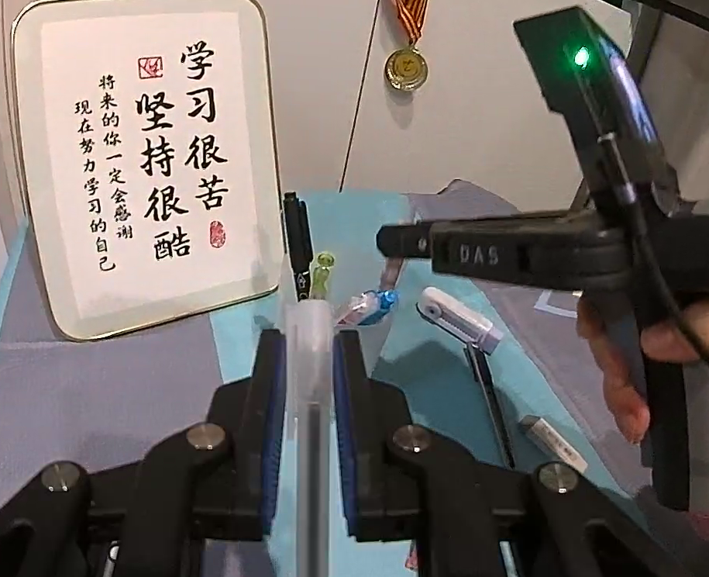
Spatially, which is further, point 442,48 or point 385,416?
point 442,48

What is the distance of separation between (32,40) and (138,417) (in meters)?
0.256

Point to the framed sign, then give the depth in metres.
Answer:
(150, 174), 0.301 metres

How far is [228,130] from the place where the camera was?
32.7 centimetres

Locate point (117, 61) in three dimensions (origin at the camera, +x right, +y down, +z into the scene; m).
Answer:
(-0.159, -0.149, 0.263)

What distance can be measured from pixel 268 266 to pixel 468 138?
524 millimetres

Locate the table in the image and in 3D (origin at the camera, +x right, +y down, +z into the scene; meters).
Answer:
(127, 379), at (-0.151, 0.065, 0.292)

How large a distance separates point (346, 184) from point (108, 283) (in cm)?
51.1

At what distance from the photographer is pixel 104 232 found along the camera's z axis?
291 mm

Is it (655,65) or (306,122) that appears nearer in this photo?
(306,122)

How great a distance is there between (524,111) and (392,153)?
259 millimetres

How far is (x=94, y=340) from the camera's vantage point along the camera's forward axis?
0.305m

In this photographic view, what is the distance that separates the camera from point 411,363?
0.364 m

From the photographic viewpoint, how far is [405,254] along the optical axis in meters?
0.240

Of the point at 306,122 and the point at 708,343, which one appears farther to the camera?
the point at 306,122

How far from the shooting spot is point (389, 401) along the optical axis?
9.7 centimetres

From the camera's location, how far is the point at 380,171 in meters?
0.760

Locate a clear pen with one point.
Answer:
(311,418)

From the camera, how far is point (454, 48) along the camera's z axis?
0.645 meters

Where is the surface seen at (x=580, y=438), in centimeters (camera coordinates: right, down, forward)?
(17.8, 12.2, 33.2)
